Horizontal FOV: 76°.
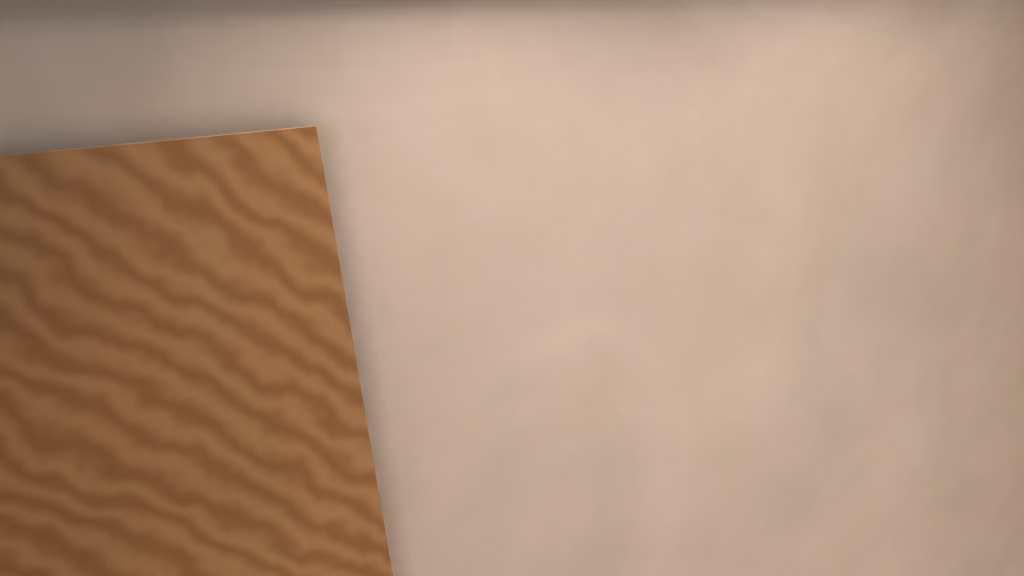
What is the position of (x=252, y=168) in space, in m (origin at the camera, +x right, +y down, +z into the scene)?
(-0.262, -0.121, 0.668)

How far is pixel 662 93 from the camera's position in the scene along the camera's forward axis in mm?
905

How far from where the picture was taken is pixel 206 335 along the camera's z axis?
0.677 meters

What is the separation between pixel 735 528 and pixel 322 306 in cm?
79.4

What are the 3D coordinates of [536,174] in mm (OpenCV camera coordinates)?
(31, -146, 850)

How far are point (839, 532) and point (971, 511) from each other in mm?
389

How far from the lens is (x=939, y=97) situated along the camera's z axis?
3.697 ft

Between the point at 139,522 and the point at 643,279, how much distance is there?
67.8 cm

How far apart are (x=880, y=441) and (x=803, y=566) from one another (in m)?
0.269

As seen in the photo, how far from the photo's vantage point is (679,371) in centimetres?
100.0

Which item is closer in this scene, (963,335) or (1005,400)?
(963,335)

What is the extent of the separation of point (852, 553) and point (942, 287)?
522 millimetres

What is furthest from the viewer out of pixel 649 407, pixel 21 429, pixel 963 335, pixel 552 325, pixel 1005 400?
pixel 1005 400

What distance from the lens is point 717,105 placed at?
94.5 cm

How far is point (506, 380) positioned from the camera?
34.77 inches

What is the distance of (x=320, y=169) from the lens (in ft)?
2.279

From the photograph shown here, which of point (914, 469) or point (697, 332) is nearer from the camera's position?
point (697, 332)

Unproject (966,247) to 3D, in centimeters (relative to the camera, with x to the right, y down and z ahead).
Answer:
(84.1, -7.5, 122.4)

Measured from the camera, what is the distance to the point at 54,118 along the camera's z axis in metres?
0.636

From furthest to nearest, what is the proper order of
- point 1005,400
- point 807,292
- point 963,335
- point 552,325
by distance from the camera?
point 1005,400
point 963,335
point 807,292
point 552,325

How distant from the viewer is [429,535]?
2.874ft

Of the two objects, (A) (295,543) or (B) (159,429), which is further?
(A) (295,543)

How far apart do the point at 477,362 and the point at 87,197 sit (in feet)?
1.524
